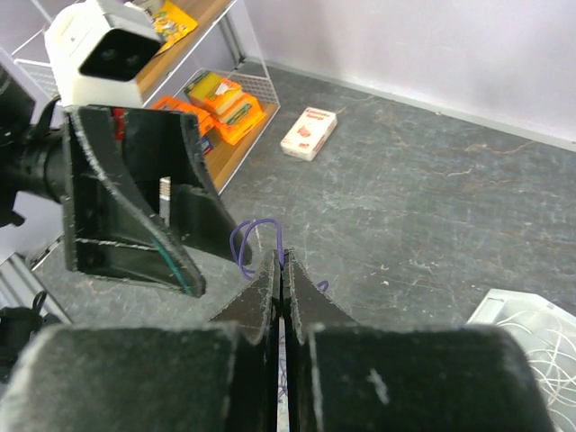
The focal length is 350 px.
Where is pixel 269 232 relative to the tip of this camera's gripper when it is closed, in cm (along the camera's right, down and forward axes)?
(-2.7, 1.0, 46.6)

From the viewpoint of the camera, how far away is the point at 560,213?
1.670ft

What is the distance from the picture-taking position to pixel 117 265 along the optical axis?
0.715ft

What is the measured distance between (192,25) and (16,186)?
39.3 cm

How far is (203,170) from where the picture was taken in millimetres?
267

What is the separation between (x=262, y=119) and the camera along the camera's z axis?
29.91 inches

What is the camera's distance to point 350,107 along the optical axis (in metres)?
0.733

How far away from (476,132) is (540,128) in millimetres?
98

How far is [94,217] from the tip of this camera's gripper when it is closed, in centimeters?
13.1

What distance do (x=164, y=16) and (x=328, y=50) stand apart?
0.367 meters

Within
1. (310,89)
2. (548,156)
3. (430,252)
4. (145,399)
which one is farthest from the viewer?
(310,89)

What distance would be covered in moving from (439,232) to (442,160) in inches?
5.67

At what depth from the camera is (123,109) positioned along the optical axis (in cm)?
22.7

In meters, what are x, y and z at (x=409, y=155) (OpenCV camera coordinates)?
(0.220, -0.110, 0.631)

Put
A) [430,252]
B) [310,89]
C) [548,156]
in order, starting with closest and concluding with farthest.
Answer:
[430,252]
[548,156]
[310,89]

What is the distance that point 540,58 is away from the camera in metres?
0.520

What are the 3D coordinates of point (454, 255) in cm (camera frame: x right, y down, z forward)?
(24.8, 5.7, 51.5)

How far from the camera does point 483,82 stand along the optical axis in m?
0.601

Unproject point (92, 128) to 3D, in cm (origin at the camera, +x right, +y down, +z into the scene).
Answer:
(-10.7, -4.9, 19.2)

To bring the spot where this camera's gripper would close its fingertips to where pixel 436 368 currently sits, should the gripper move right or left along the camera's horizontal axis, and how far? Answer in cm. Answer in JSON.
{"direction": "right", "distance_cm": 1.6}

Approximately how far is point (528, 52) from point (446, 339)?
0.654m

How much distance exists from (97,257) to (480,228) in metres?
0.514

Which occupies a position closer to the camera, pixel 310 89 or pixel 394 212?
pixel 394 212

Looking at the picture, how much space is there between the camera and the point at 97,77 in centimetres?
22.0

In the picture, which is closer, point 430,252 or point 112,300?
point 430,252

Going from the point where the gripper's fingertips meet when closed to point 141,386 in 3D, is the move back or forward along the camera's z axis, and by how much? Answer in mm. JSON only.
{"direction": "back", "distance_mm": 118}

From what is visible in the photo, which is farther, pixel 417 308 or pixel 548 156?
pixel 548 156
